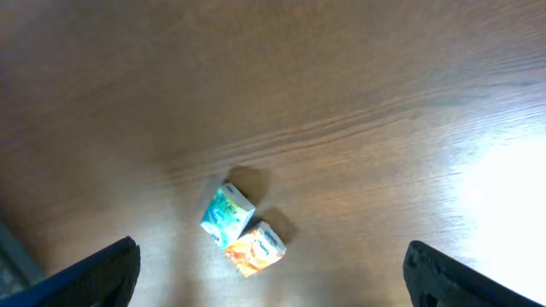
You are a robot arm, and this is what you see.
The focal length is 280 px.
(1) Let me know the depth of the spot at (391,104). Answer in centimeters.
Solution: I'd say 28.3 centimeters.
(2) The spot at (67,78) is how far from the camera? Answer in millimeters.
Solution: It's roughly 374 millimeters from the lens.
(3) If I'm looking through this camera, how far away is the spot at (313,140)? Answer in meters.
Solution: It's about 0.319 meters away.
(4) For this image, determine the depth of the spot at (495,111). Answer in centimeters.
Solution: It's about 26.2 centimeters away.
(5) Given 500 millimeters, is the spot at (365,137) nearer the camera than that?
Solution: yep
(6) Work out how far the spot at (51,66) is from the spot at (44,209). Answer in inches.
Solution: 11.0 inches or so.
